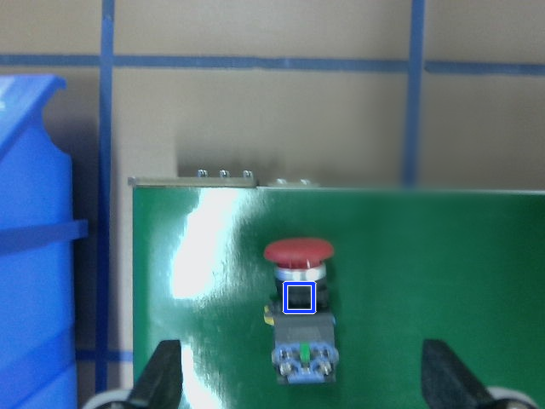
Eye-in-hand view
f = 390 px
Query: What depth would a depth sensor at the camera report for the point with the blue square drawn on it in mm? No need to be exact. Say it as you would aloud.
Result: two hundred thirty-seven millimetres
